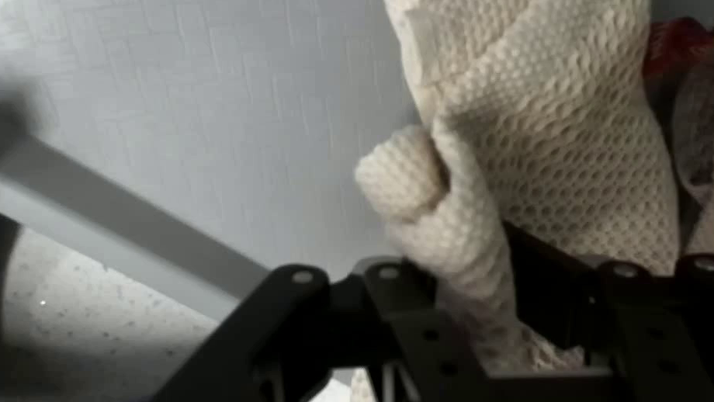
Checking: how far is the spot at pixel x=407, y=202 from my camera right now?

Estimated at 13.6 cm.

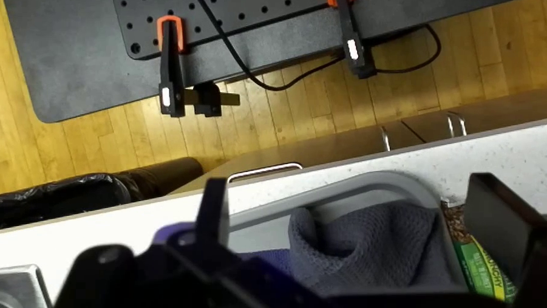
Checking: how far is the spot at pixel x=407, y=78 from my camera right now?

Estimated at 123.1 cm.

